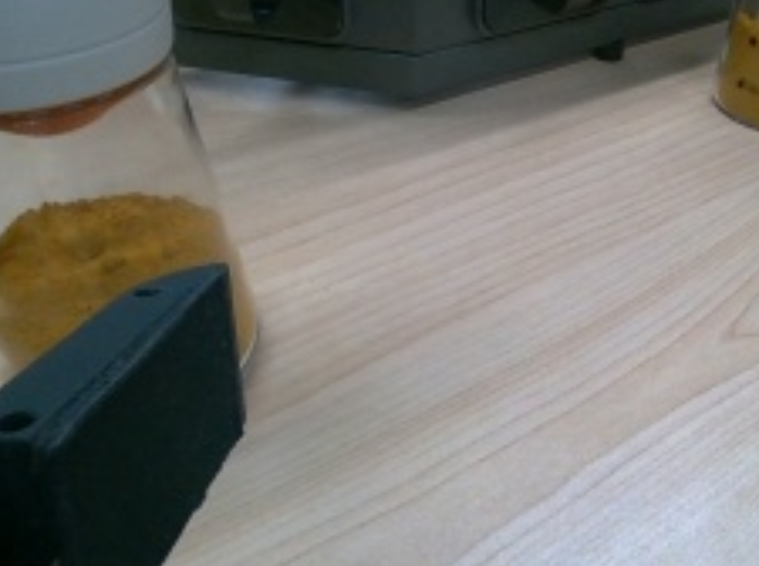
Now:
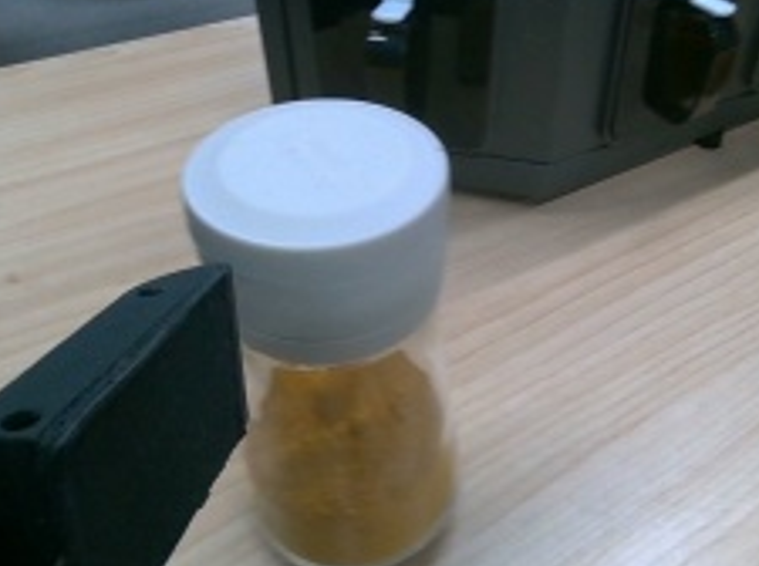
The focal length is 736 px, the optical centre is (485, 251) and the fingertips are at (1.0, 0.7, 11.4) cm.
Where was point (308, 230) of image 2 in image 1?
out of view
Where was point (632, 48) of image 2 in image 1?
out of view
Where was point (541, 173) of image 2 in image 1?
[408, 67]
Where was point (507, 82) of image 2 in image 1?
out of view
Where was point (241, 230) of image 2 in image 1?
out of view
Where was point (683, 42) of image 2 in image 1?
out of view
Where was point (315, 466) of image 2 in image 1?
[60, 303]
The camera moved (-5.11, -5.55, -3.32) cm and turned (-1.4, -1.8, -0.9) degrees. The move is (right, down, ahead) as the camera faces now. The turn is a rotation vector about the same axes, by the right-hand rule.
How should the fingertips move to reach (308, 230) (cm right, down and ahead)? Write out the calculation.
Same point in image 1: out of view, so can't triangulate
Estimated depth ≈ 15.1 cm
Right of the camera = (x − centre x) × depth / focal length = (308 − 485) × 15.1 / 736 = -3.6 cm
Down from the camera = (y − centre y) × depth / focal length = (230 − 251) × 15.1 / 736 = -0.4 cm
From the fingertips = (right, down, depth) − fingertips = (-3.6, -0.4, 15.1) − (1.0, 0.7, 11.4) = (-4.6, -1.1, 3.7) cm
Between the fingers? no
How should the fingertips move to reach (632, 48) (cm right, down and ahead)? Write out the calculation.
Same point in image 1: out of view, so can't triangulate
Estimated depth ≈ 34.7 cm
Right of the camera = (x − centre x) × depth / focal length = (632 − 485) × 34.7 / 736 = 6.9 cm
Down from the camera = (y − centre y) × depth / focal length = (48 − 251) × 34.7 / 736 = -9.6 cm
From the fingertips = (right, down, depth) − fingertips = (6.9, -9.6, 34.7) − (1.0, 0.7, 11.4) = (5.9, -10.3, 23.3) cm
Between the fingers? no
